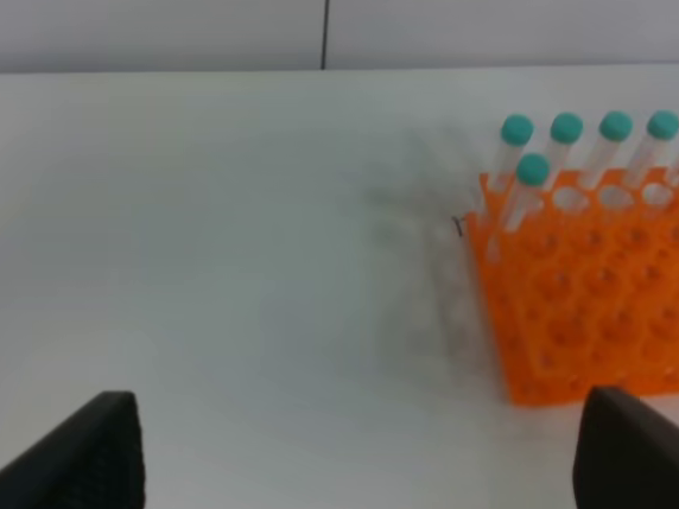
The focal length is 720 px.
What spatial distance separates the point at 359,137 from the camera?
65.2cm

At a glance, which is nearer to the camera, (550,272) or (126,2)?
(550,272)

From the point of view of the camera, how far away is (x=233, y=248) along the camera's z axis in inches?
22.01

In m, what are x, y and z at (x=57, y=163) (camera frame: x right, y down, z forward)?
(-0.231, -0.075, 0.596)

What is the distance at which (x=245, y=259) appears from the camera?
55.4 cm

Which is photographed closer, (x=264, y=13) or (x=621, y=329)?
(x=621, y=329)

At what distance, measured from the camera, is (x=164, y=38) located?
0.666m

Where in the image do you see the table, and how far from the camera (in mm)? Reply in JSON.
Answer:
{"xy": [195, 273], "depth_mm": 541}

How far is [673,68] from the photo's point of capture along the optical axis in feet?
2.510

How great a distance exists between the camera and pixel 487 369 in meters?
0.513

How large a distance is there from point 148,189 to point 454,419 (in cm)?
30.2

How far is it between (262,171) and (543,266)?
0.248m

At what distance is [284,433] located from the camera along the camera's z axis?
469 mm

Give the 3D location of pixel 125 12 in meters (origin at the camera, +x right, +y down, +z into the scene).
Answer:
(-0.188, -0.212, 0.640)

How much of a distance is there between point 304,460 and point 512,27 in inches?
17.54

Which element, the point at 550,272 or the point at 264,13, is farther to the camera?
the point at 264,13

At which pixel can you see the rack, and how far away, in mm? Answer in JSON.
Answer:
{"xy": [597, 309], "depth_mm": 490}

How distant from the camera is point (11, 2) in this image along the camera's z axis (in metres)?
0.622

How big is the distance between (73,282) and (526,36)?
0.462 metres
